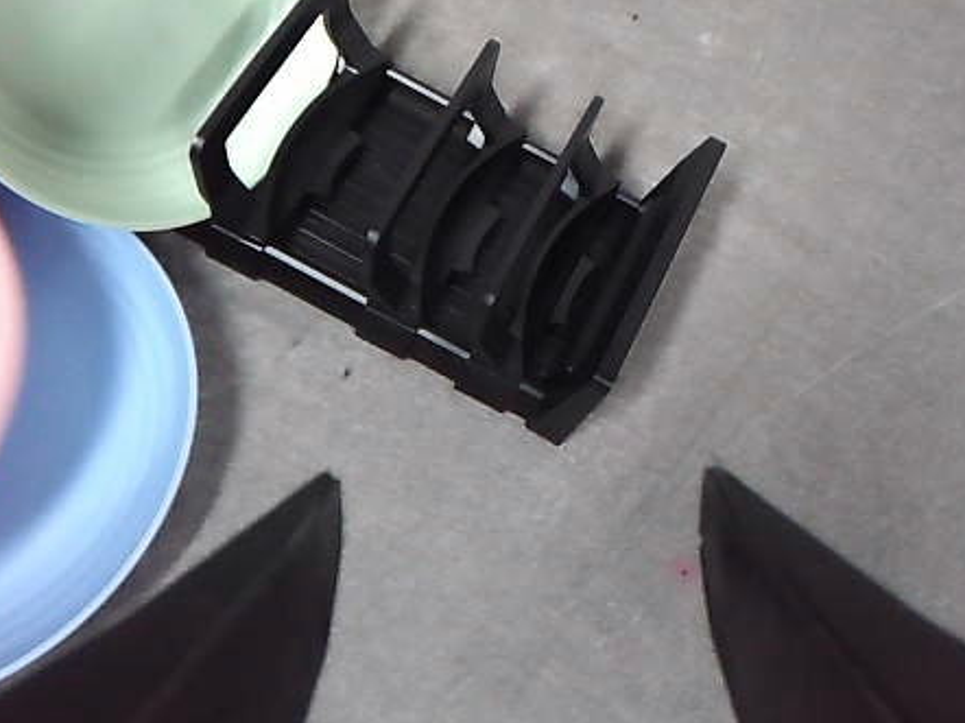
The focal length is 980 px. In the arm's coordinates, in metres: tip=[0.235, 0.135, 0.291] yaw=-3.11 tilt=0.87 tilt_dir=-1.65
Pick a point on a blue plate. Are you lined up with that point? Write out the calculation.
Blue plate: pixel (73, 501)
Going straight down, the gripper lands at: (413, 700)
Gap right in the picture ~ -0.128 m
Gap up in the picture ~ 0.062 m
Picture right, in the arm's axes = (cos(yaw), sin(yaw)) = (cos(-3.11), sin(-3.11)) = (-1.000, -0.032)
Picture up, in the arm's axes = (-sin(yaw), cos(yaw)) = (0.032, -1.000)
Move = gap right * picture right + gap up * picture up = -0.128 * (-1.000, -0.032) + 0.062 * (0.032, -1.000) = (0.130, -0.058) m
New position = tip + move = (0.235, 0.135) + (0.130, -0.058) = (0.365, 0.077) m
Length of the move = sqrt(0.130**2 + (-0.058)**2) = 0.142 m
Lined up (within 0.02 m)? 0.142 >= 0.02, so no
